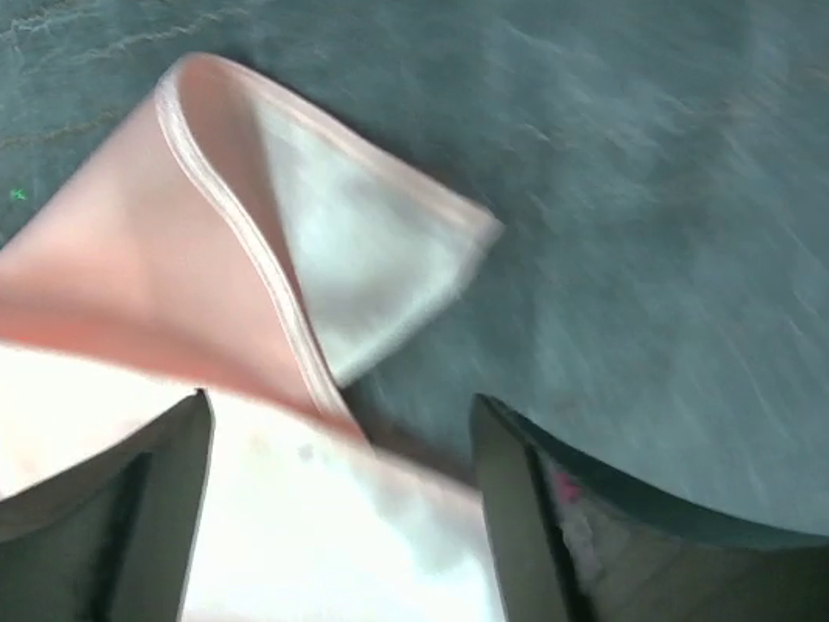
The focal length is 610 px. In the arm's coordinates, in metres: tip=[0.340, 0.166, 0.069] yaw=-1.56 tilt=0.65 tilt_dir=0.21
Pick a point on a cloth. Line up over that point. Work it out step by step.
Cloth: pixel (238, 250)
Where the gripper would land: (364, 356)
Gap right in the image ≈ -0.039 m
Gap up in the image ≈ 0.034 m
Image right, in the arm's axes = (cos(yaw), sin(yaw)) = (cos(-1.56), sin(-1.56)) = (0.011, -1.000)
Image up, in the arm's axes = (-sin(yaw), cos(yaw)) = (1.000, 0.011)
Move = gap right × image right + gap up × image up = -0.039 × (0.011, -1.000) + 0.034 × (1.000, 0.011) = (0.034, 0.039) m
Target = tip + move = (0.340, 0.166) + (0.034, 0.039) = (0.374, 0.205) m
Distance to move = √(0.034² + 0.039²) = 0.052 m
Lined up already (within 0.02 m)? 0.052 ≥ 0.02, so no
